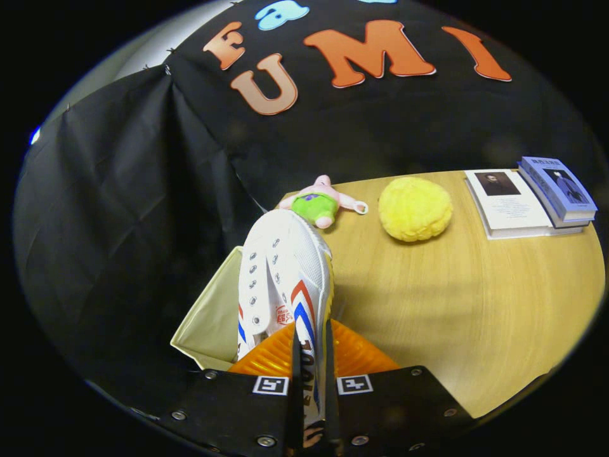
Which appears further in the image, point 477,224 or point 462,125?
point 462,125

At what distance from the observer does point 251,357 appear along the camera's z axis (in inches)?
3.40

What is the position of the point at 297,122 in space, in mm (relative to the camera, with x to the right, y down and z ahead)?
(-32, -489, 740)

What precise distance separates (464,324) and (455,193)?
390mm

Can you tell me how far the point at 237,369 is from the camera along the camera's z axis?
75mm

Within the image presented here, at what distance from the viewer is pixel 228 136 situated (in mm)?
931

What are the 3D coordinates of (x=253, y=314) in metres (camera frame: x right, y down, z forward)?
(-0.039, 0.074, 0.141)

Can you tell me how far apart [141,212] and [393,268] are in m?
0.968

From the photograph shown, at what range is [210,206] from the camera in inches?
38.28

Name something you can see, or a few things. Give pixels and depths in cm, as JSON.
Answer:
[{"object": "white sneaker", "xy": [283, 280], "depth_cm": 14.4}, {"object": "yellow fluffy ball", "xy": [415, 208], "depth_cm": 35.5}, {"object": "wooden table", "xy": [473, 304], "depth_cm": 24.0}, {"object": "open cream storage box", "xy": [213, 317], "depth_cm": 32.6}]

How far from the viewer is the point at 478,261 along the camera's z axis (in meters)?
0.292

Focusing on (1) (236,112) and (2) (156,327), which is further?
(1) (236,112)

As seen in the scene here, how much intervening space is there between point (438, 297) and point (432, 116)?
59.7cm

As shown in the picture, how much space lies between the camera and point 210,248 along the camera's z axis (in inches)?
37.74

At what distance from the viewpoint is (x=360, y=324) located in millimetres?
332

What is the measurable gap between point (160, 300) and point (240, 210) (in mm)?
675

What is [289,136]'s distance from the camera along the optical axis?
81.3cm

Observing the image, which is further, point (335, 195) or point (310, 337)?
point (335, 195)
